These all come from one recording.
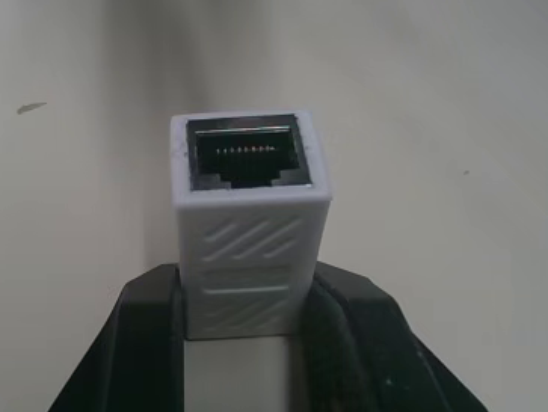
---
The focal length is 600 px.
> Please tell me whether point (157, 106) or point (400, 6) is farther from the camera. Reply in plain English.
Point (400, 6), it's more distant.
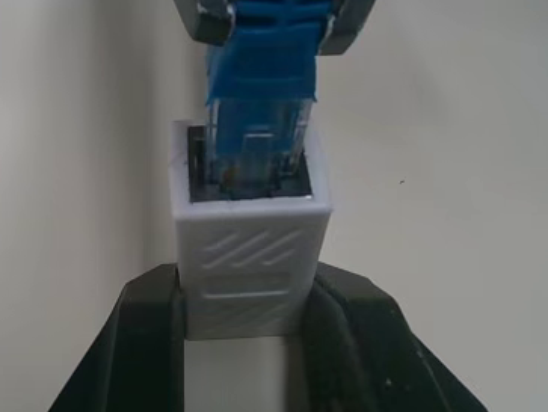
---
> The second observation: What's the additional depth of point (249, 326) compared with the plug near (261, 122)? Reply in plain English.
The gap is 22 millimeters.
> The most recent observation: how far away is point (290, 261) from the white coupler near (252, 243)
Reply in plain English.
About 7 millimeters, straight-line.
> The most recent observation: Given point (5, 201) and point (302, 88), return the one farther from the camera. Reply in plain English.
Looks like point (5, 201).
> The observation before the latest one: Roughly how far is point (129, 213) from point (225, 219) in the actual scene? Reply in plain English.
Around 41 millimeters, point to point.
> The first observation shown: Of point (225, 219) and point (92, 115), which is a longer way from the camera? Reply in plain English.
Point (92, 115) is further away.
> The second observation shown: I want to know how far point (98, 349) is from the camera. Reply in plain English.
69 millimeters, roughly.
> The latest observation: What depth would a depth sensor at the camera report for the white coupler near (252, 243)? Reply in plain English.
Somewhere near 80 millimeters.
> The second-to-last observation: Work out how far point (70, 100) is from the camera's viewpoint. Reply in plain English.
It's 135 millimeters away.
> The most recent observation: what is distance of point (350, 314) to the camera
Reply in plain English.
Somewhere near 77 millimeters.
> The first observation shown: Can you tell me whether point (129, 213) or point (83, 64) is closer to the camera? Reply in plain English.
Point (129, 213) is in front.
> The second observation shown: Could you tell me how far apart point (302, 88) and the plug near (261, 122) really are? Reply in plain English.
Approximately 6 millimeters.
